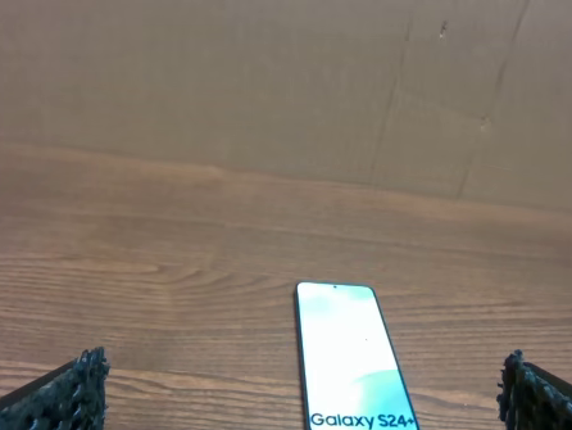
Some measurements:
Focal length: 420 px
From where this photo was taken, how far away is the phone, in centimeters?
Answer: 31.3 centimeters
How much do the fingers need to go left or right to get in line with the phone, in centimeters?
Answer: 3.6 centimeters right
